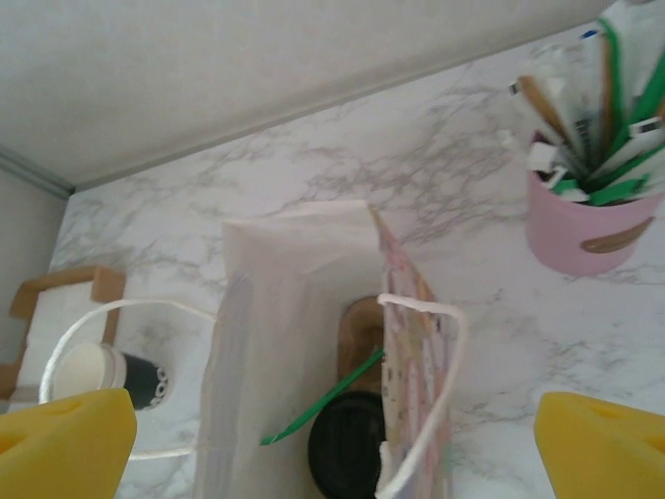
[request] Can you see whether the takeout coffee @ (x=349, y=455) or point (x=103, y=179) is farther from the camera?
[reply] point (x=103, y=179)
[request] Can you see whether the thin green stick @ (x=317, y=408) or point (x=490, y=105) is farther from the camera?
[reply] point (x=490, y=105)
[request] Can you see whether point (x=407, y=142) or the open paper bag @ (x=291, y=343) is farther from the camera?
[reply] point (x=407, y=142)
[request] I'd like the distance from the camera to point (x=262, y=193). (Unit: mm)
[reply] 659 mm
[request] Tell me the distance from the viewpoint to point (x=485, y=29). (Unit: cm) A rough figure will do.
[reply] 56 cm
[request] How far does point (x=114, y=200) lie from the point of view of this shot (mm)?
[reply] 822 mm
